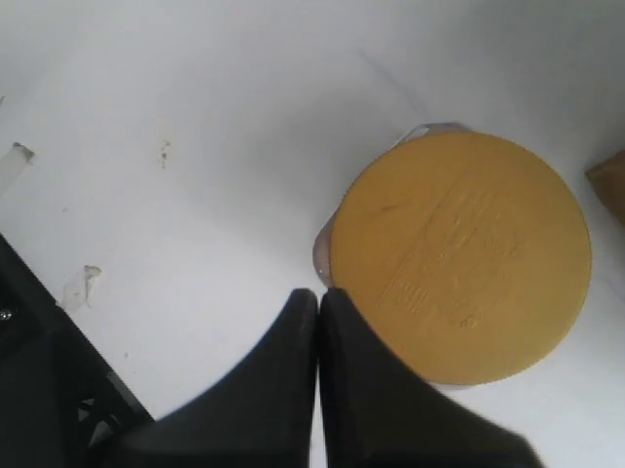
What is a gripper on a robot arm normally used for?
Grasping and holding objects.

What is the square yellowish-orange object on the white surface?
It's round, not square; it looks like a lid.

Which is more close to camera, pixel (26, 319) or pixel (411, 175)?
Pixel (411, 175)

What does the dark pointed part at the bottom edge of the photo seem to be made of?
It seems to be made of black plastic or rubber.

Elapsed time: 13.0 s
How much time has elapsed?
13.0 s

